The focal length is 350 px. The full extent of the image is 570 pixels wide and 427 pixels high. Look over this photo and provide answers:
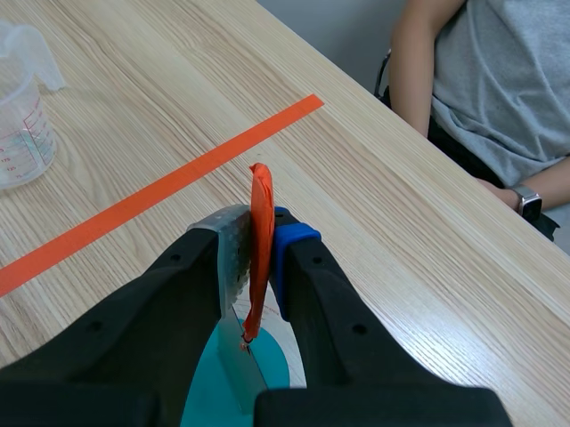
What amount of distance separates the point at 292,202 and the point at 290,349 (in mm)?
130

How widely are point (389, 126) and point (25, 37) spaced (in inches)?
13.79

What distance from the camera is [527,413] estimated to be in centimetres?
27.2

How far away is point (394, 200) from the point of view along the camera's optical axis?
35.1 cm

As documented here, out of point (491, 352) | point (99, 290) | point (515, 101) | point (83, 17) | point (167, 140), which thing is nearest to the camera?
point (99, 290)

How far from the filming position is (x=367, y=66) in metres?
0.940

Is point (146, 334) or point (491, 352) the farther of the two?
point (491, 352)

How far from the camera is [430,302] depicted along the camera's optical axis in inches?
11.94

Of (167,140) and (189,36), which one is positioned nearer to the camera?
(167,140)

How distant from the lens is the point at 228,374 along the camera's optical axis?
0.222 m

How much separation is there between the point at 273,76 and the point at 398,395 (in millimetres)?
408

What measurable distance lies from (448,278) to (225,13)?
416 millimetres

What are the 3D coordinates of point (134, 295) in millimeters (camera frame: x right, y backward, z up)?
(-32, -71, -17)

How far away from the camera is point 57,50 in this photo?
368mm

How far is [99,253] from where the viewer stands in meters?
0.273

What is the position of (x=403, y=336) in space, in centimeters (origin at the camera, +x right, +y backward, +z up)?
(9.3, -28.4, -10.2)

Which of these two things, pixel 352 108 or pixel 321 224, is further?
pixel 352 108

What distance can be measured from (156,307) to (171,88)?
350mm

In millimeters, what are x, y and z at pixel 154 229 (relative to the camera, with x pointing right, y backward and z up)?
(-113, -291, -14)

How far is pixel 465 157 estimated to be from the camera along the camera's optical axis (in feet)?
1.920

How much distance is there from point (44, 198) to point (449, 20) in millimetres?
692

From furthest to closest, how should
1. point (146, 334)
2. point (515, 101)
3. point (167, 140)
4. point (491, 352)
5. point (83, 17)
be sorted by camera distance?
1. point (515, 101)
2. point (83, 17)
3. point (167, 140)
4. point (491, 352)
5. point (146, 334)

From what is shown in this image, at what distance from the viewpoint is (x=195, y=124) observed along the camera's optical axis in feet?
1.157
